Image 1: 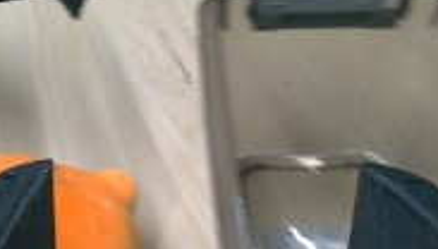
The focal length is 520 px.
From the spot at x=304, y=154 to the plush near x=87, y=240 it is 214 millimeters.
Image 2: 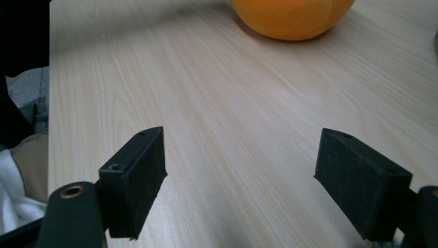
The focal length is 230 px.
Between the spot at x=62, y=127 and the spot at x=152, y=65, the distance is 113 millimeters.
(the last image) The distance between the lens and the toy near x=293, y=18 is 215 millimeters.
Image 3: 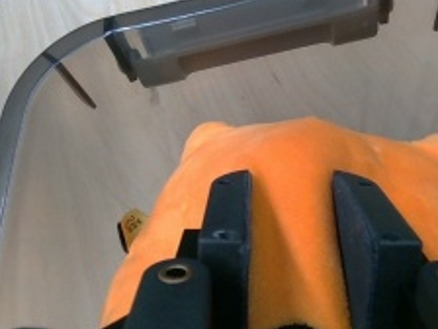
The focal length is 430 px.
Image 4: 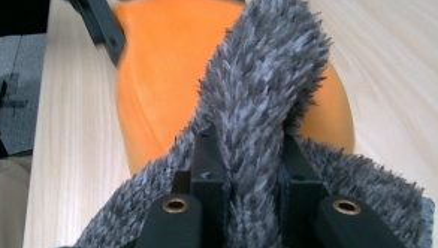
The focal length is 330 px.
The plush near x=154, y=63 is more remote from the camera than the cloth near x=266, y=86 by 45 millimeters.
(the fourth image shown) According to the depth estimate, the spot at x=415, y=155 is 213 millimeters from the camera.
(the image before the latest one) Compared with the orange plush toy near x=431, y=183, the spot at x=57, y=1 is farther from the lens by 282 millimeters.
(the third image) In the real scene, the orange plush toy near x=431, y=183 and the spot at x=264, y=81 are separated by 192 millimeters, point to point.
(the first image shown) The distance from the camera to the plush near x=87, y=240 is 229 millimeters.
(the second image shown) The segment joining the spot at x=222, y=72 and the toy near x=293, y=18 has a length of 86 millimeters.
